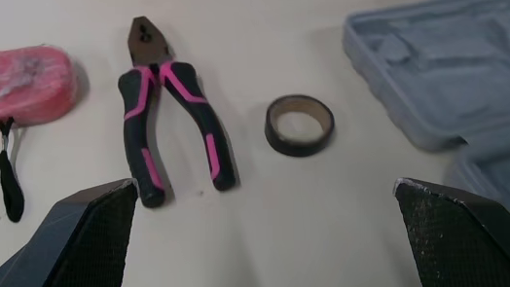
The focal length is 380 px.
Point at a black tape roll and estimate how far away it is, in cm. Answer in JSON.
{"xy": [295, 103], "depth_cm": 24.2}
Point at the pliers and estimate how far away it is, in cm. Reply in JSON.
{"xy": [155, 69], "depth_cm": 24.8}
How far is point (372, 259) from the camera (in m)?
0.188
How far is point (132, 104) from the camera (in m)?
0.225
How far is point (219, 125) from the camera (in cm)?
22.1
